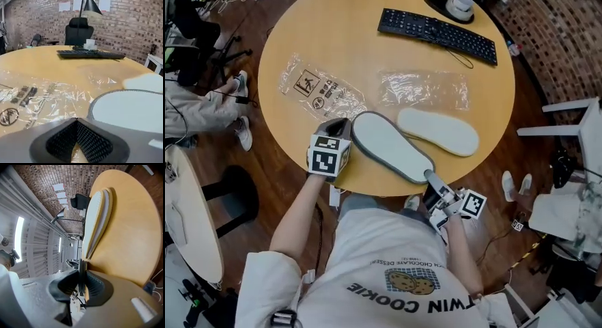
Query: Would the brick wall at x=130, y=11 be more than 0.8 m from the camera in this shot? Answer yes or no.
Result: Yes.
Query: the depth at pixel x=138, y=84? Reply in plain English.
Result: The camera is 0.202 m from pixel x=138, y=84.
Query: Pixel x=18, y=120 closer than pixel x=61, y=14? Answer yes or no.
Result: Yes.
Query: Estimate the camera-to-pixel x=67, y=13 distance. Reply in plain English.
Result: Approximately 1.503 m.
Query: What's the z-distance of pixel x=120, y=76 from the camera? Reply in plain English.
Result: Close to 0.298 m.
